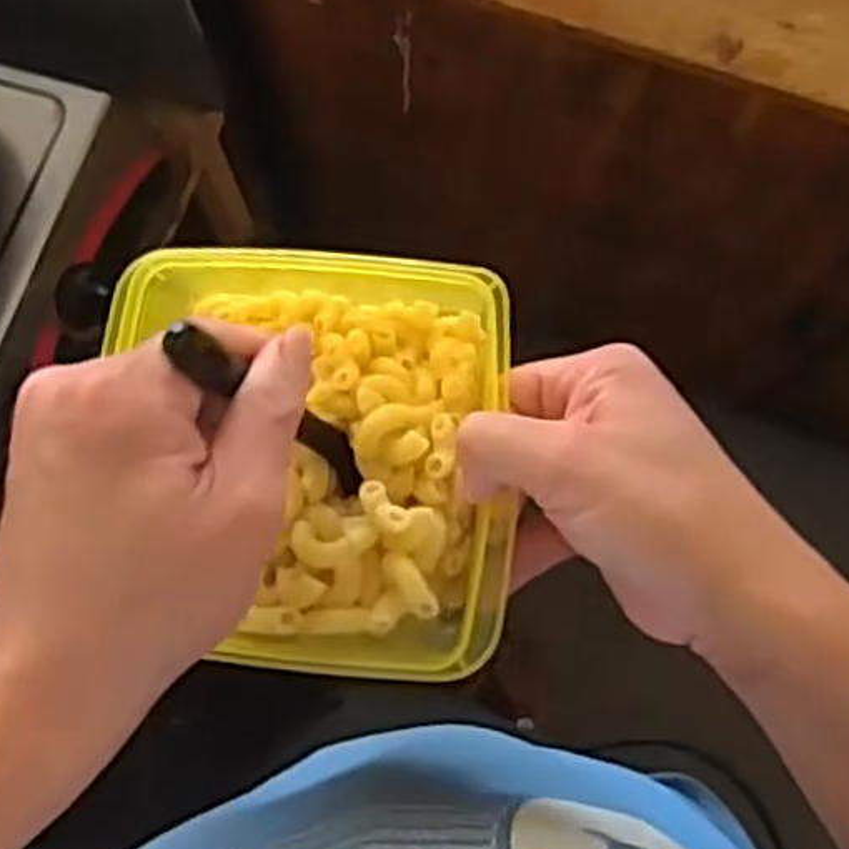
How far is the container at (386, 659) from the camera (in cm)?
39.1
